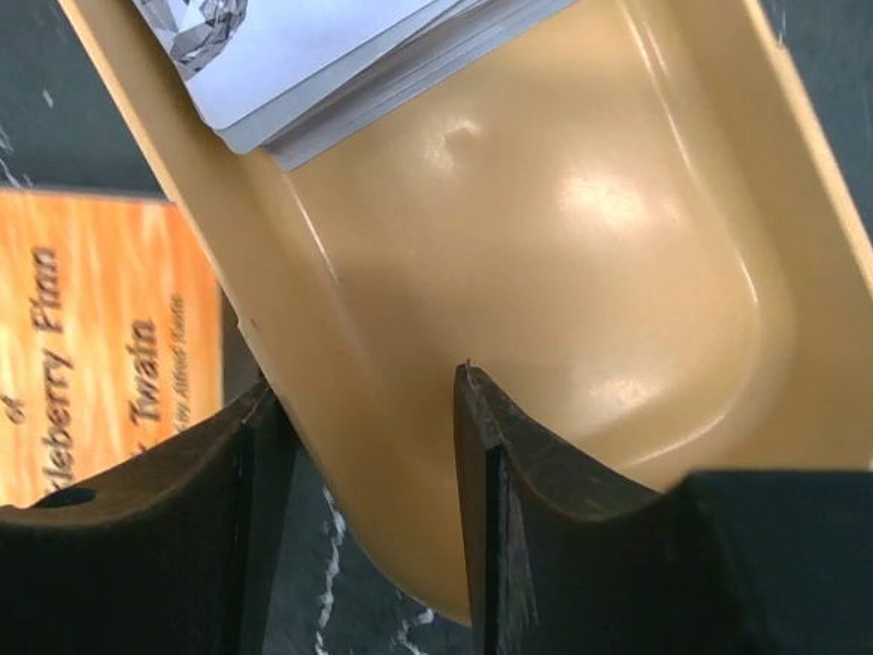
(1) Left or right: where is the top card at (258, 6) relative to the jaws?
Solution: Left.
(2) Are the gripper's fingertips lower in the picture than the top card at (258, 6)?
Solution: Yes.
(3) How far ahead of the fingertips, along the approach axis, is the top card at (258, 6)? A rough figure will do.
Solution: Approx. 0.04 metres.
